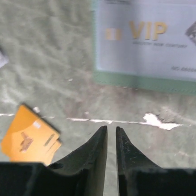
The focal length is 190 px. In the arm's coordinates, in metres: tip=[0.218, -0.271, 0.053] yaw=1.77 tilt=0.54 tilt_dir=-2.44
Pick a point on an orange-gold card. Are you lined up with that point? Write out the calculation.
Orange-gold card: pixel (29, 140)
Going straight down, the gripper lands at: (124, 110)
Error right in the image: about -0.117 m
Error up in the image: about -0.056 m
Image right, in the arm's axes = (cos(yaw), sin(yaw)) = (cos(1.77), sin(1.77)) = (-0.198, 0.980)
Image up, in the arm's axes = (-sin(yaw), cos(yaw)) = (-0.980, -0.198)
Move = error right * image right + error up * image up = -0.117 * (-0.198, 0.980) + (-0.056) * (-0.980, -0.198) = (0.078, -0.104) m
Goal = tip + move = (0.218, -0.271) + (0.078, -0.104) = (0.296, -0.375) m
Length of the move = sqrt(0.078^2 + (-0.104)^2) = 0.130 m
Lined up (within 0.02 m)? 0.130 >= 0.02, so no
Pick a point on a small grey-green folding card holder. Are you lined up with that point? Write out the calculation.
Small grey-green folding card holder: pixel (159, 85)
Going straight down, the gripper lands at: (124, 110)
Error right in the image: about 0.030 m
Error up in the image: about 0.028 m
Image right, in the arm's axes = (cos(yaw), sin(yaw)) = (cos(1.77), sin(1.77)) = (-0.198, 0.980)
Image up, in the arm's axes = (-sin(yaw), cos(yaw)) = (-0.980, -0.198)
Move = error right * image right + error up * image up = 0.030 * (-0.198, 0.980) + 0.028 * (-0.980, -0.198) = (-0.033, 0.024) m
Goal = tip + move = (0.218, -0.271) + (-0.033, 0.024) = (0.185, -0.247) m
Length of the move = sqrt((-0.033)^2 + 0.024^2) = 0.041 m
Lined up (within 0.02 m)? 0.041 >= 0.02, so no
